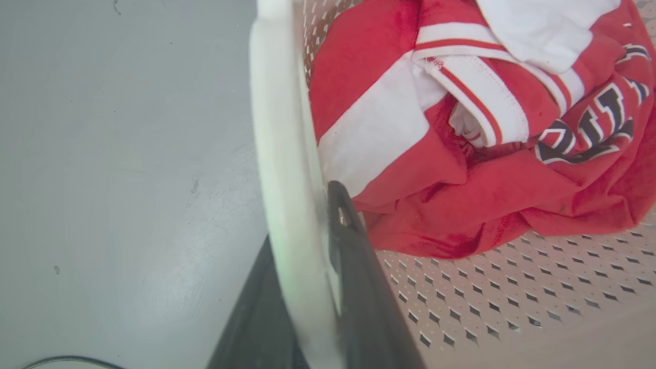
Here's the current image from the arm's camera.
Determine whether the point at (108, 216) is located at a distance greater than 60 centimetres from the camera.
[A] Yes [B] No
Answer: [B]
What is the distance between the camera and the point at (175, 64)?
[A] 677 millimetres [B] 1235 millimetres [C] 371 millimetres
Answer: [C]
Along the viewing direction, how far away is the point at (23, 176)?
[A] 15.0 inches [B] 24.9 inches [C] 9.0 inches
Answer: [A]
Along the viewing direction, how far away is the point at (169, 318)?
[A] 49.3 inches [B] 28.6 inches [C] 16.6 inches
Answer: [C]
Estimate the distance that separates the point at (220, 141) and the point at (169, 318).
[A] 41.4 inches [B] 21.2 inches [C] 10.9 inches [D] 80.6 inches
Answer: [C]
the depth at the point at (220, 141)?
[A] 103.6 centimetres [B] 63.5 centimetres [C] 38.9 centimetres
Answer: [C]
